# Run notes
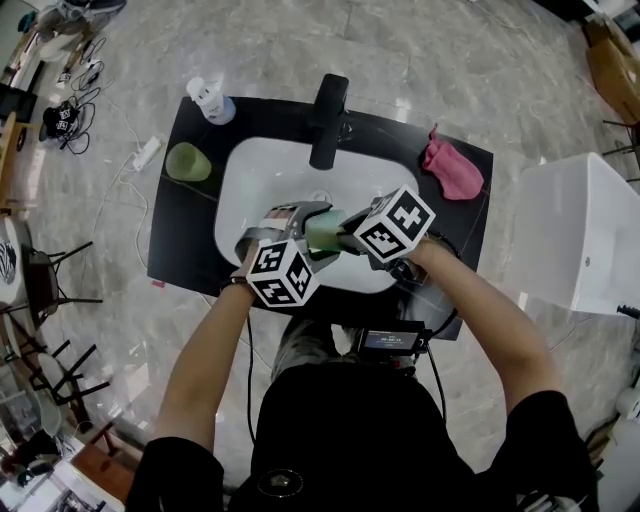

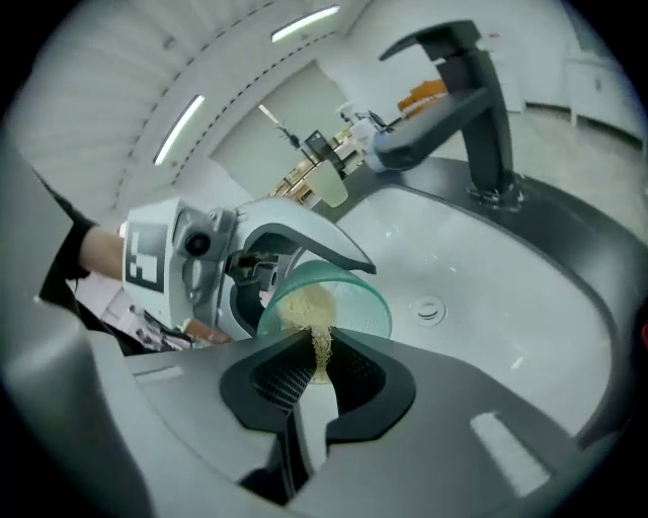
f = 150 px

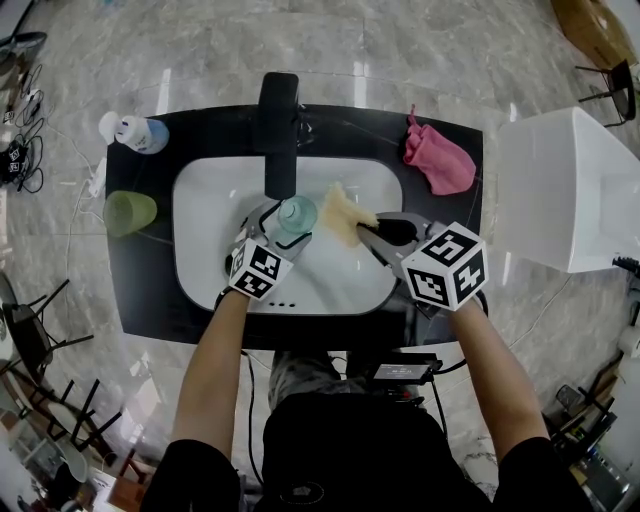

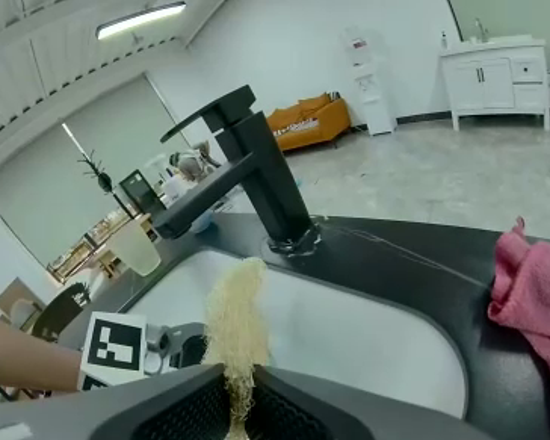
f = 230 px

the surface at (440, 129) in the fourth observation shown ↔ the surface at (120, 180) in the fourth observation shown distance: 457 centimetres
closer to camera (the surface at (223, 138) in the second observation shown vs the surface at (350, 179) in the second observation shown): The surface at (350, 179) in the second observation shown
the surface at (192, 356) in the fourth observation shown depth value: 25 centimetres
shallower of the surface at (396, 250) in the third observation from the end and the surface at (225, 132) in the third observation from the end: The surface at (396, 250) in the third observation from the end
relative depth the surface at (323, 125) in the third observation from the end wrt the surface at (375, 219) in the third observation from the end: 280 centimetres
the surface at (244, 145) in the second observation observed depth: 302 centimetres
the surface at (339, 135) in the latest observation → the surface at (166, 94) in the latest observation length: 313 centimetres
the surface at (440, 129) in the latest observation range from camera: 221 centimetres
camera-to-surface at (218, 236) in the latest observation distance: 41 centimetres
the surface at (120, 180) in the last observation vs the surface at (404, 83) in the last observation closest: The surface at (404, 83) in the last observation
